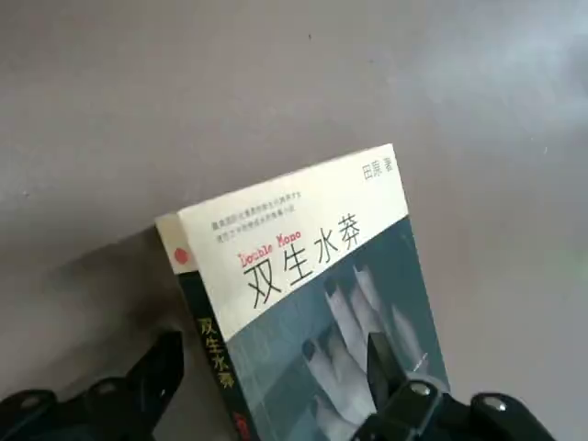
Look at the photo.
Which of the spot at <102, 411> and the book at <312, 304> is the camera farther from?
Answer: book at <312, 304>
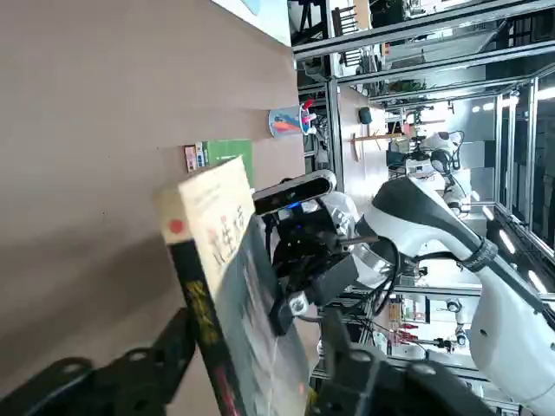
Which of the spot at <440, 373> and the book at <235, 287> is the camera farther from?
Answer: book at <235, 287>
